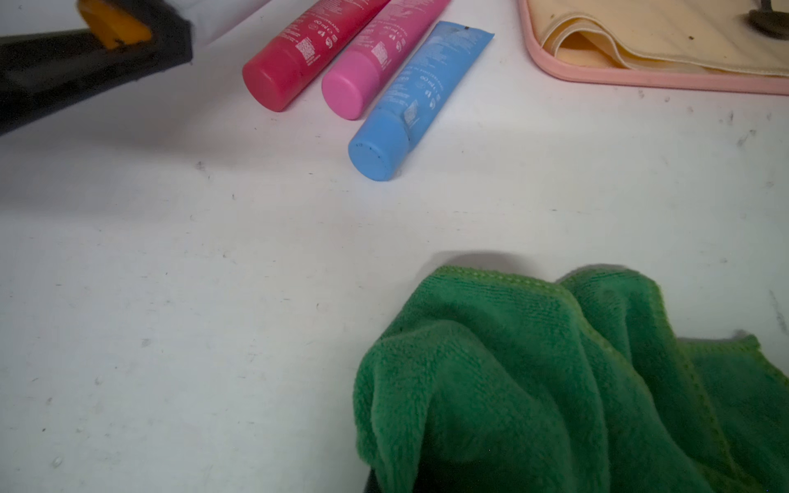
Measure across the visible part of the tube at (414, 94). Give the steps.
Actual size ≈ 3.0 cm
Edge pixels: (395, 80), (438, 111)
Size in the image = √((438 − 395)² + (111 − 80)²) = 53 px
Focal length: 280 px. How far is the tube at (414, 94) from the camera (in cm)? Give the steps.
Distance = focal length × actual size / size in the image = 280 × 3.0 / 53 = 15.8 cm
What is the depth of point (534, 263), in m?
0.143
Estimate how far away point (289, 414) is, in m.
0.117
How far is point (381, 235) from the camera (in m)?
0.147
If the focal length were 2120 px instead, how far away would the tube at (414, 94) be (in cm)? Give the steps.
Distance = focal length × actual size / size in the image = 2120 × 3.0 / 53 = 120.0 cm
